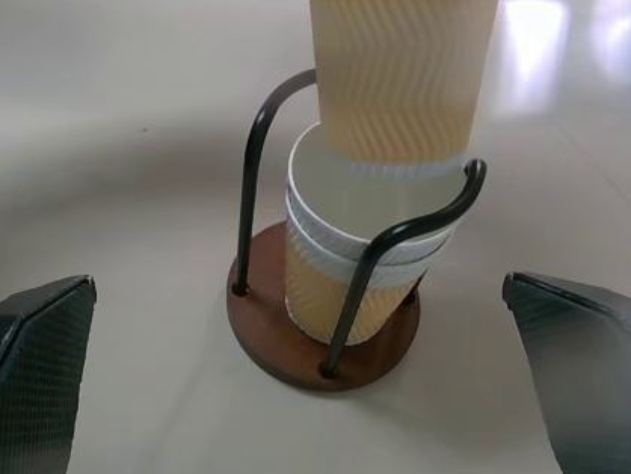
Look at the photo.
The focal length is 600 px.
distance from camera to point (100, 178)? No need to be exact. 14 inches
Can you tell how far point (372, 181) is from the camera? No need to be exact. 9 inches
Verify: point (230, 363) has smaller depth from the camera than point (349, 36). no
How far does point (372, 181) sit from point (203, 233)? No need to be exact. 6 inches
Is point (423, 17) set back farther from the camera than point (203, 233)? no
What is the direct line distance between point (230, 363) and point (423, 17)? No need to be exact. 7 inches
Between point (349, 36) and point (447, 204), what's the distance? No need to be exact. 3 inches
